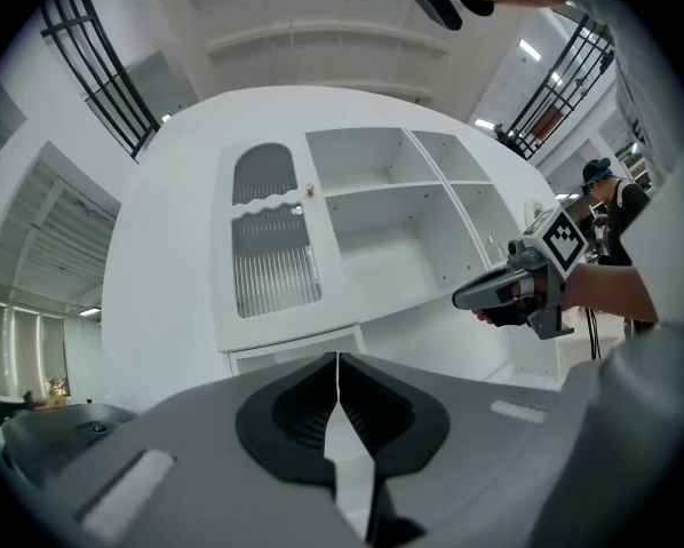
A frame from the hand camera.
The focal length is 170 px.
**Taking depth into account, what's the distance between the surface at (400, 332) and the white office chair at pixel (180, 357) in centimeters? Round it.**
no white office chair visible

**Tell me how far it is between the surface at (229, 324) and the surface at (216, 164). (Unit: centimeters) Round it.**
93 cm

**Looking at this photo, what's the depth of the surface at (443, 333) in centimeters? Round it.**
58 cm

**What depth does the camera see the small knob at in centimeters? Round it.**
38 cm

